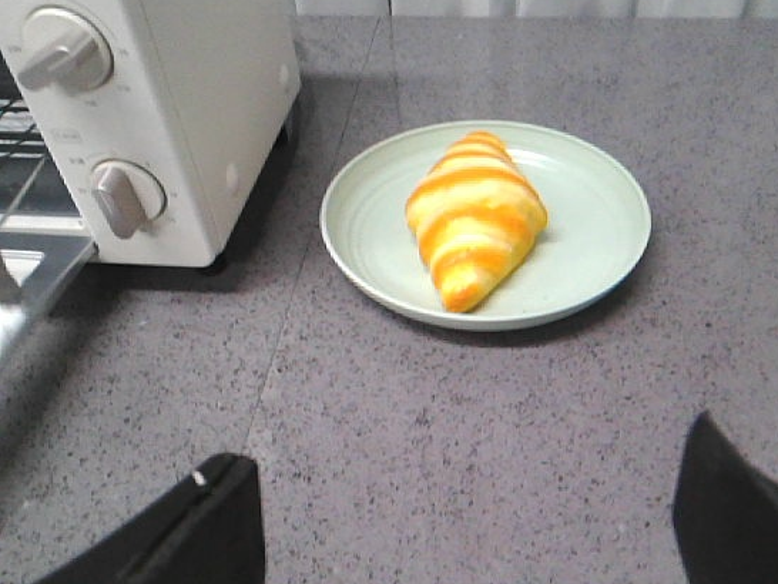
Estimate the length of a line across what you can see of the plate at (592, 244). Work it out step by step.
Physical span: about 19.3 cm
Edge pixels: (321, 225), (650, 225)
Span in the image = 650 - 321 = 329 px
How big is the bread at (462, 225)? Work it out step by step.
Physical span: about 7.4 cm
Edge pixels: (421, 254), (527, 183)
Span in the image = sqrt((527 - 421)^2 + (254 - 183)^2) = 128 px
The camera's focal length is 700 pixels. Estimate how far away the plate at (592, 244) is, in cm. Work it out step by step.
Distance from the camera = focal length * physical span / span in the image = 700 * 19.3 / 329 = 41.1 cm
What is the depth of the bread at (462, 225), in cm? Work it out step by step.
Distance from the camera = focal length * physical span / span in the image = 700 * 7.4 / 128 = 40.5 cm
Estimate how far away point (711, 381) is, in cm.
36.1
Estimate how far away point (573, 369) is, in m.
0.37
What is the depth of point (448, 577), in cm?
29.0
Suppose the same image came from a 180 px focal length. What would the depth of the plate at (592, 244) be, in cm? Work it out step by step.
Distance from the camera = focal length * physical span / span in the image = 180 * 19.3 / 329 = 10.6 cm
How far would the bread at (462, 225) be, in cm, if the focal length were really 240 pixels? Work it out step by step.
Distance from the camera = focal length * physical span / span in the image = 240 * 7.4 / 128 = 13.9 cm
